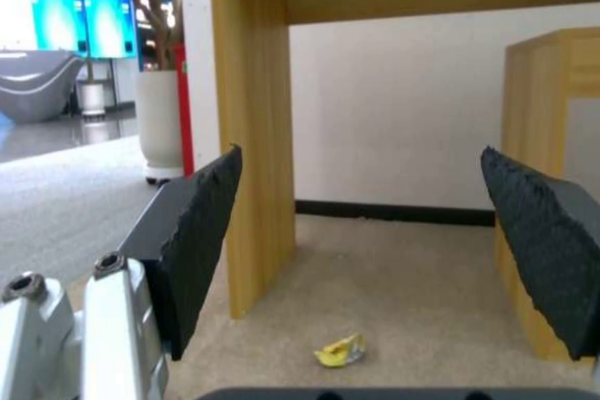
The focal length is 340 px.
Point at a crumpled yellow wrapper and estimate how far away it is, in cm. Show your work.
Position in the image: (341, 350)
Opposite edges: (319, 362), (365, 343)
Apparent size = sqrt((365 - 319)^2 + (362 - 343)^2) = 50 px
Physical size: about 11.0 cm
Depth = focal length * physical size / apparent size = 340 * 11.0 / 50 = 74.8 cm
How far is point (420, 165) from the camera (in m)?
1.40
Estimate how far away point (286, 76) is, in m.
1.14
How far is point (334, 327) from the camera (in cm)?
84.4
